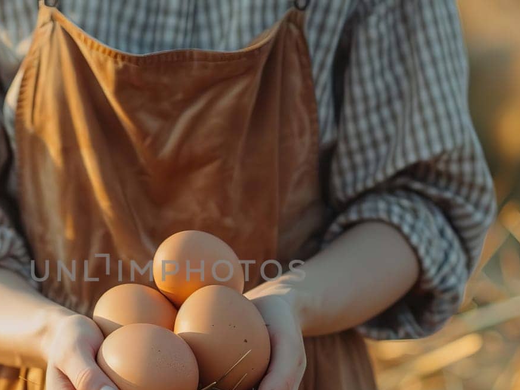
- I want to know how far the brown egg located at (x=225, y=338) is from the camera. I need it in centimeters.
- About 71 centimeters from the camera.
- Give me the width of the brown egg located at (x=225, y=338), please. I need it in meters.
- Approximately 0.04 meters.
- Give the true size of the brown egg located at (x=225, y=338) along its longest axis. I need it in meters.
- Best guess, 0.06 meters.
